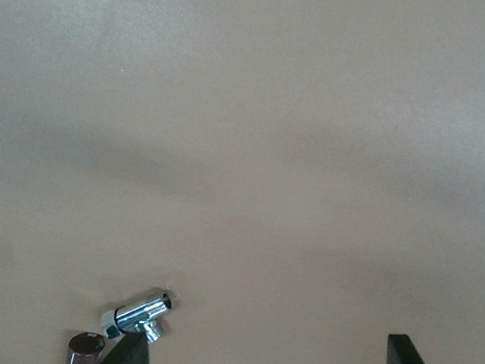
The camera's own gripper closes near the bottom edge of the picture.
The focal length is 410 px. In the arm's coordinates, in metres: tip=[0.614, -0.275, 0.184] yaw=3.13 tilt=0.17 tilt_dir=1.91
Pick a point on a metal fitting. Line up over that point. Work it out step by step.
Metal fitting: pixel (137, 318)
Where the gripper would land: (267, 222)
Gap right in the image: about -0.114 m
Gap up in the image: about -0.077 m
Image right, in the arm's axes = (cos(yaw), sin(yaw)) = (cos(3.13), sin(3.13)) = (-1.000, 0.012)
Image up, in the arm's axes = (-sin(yaw), cos(yaw)) = (-0.012, -1.000)
Move = gap right * image right + gap up * image up = -0.114 * (-1.000, 0.012) + (-0.077) * (-0.012, -1.000) = (0.115, 0.076) m
Target = tip + move = (0.614, -0.275) + (0.115, 0.076) = (0.729, -0.199) m
Length of the move = sqrt(0.115^2 + 0.076^2) = 0.138 m
Lined up already (within 0.02 m)? 0.138 >= 0.02, so no
